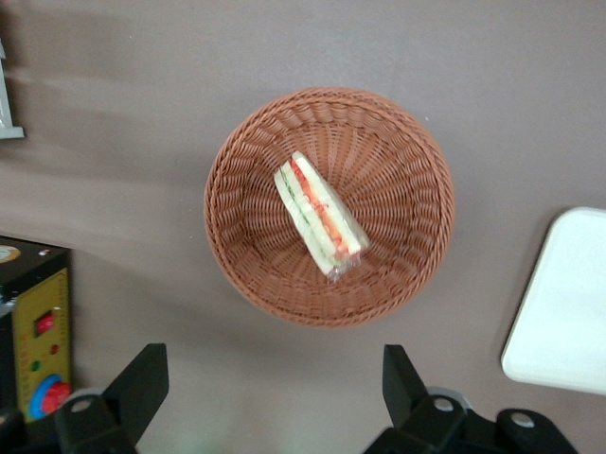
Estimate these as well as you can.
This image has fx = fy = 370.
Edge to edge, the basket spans 11.4 in.
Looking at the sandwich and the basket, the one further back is the basket.
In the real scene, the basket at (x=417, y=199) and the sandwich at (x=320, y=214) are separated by 5.7 in, point to point.
